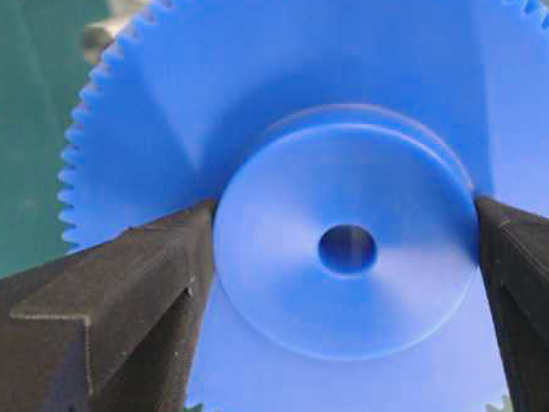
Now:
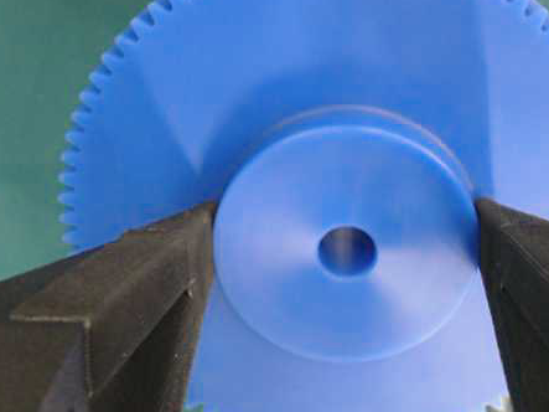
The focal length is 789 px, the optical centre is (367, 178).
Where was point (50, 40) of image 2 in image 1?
out of view
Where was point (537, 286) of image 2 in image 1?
on the gripper
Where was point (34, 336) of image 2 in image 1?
on the gripper
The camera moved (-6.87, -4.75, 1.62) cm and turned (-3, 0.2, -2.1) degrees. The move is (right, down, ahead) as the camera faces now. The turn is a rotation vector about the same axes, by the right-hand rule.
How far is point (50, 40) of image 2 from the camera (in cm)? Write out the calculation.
In image 1: out of view, so can't triangulate
Depth by eye ≈ 28.1 cm
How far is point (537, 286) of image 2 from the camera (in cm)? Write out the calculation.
In image 1: it moves with the camera, so can't triangulate
Depth by eye ≈ 11.9 cm
